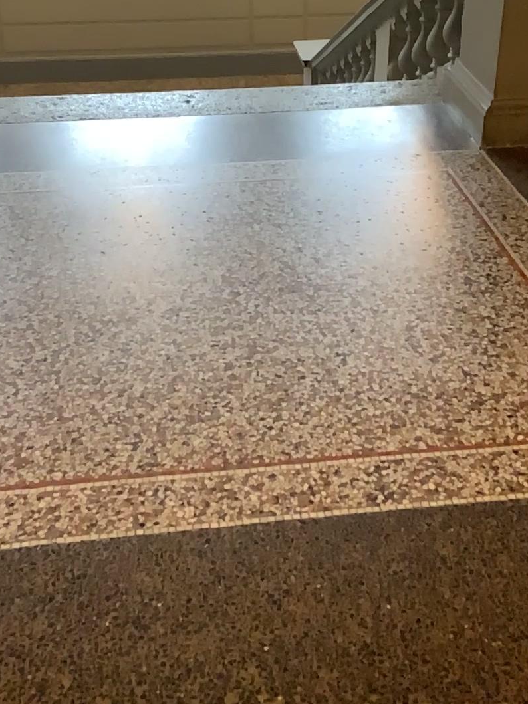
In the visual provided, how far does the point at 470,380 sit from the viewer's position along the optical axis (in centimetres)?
261

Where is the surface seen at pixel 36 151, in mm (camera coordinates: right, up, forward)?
(-858, 756, 3963)

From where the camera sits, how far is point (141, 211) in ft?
11.4

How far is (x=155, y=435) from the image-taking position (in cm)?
242

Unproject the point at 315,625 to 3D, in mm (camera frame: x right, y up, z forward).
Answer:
(93, -487, 1936)

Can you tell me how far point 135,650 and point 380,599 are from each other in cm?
45

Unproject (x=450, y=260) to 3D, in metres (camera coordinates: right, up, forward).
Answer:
(0.56, 0.27, 3.15)

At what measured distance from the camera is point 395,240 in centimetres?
327

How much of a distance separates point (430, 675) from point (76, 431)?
39.3 inches

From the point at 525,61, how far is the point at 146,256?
167cm

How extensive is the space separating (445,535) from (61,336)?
1.18 m

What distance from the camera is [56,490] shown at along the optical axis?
2264mm

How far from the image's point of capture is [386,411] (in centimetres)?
250

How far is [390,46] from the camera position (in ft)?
15.5

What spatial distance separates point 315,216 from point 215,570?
1.63m

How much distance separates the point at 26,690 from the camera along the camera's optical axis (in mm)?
1818

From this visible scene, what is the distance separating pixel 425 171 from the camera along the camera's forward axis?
3.75m
